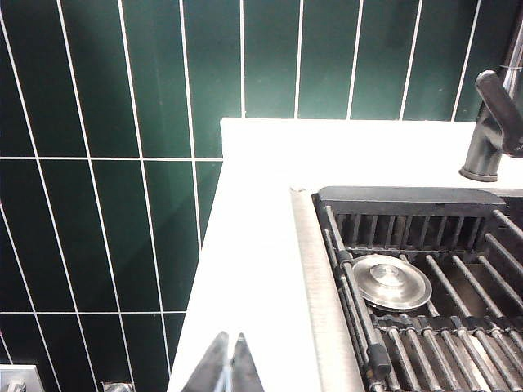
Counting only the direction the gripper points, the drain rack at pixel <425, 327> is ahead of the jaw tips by 17.9 centimeters.
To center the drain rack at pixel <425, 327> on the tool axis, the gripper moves 15.2 centimeters to the right and 19.3 centimeters down.
